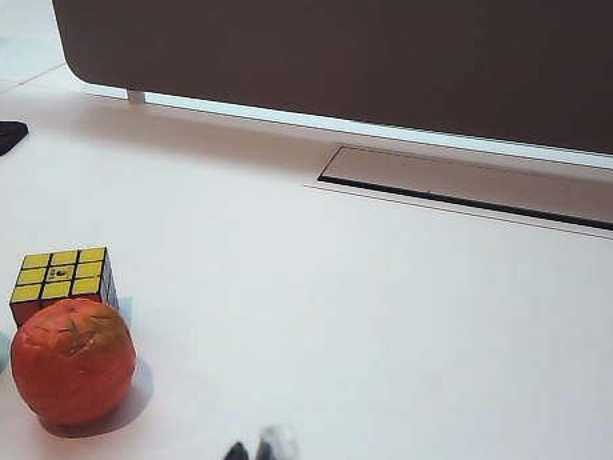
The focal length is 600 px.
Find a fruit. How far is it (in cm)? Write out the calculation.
Position in the image: (71, 350)
Edges: (46, 306), (101, 415)
Size in pixels = √((101 − 46)² + (415 − 306)²) = 122 px
Real size ≈ 7.4 cm
Distance from the camera = focal length × real size ÷ size in pixels = 600 × 7.4 ÷ 122 = 36.4 cm
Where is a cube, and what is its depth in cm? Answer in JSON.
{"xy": [53, 276], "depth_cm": 42.4}
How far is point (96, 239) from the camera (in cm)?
56.7
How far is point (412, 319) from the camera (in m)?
0.472
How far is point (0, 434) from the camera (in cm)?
38.1
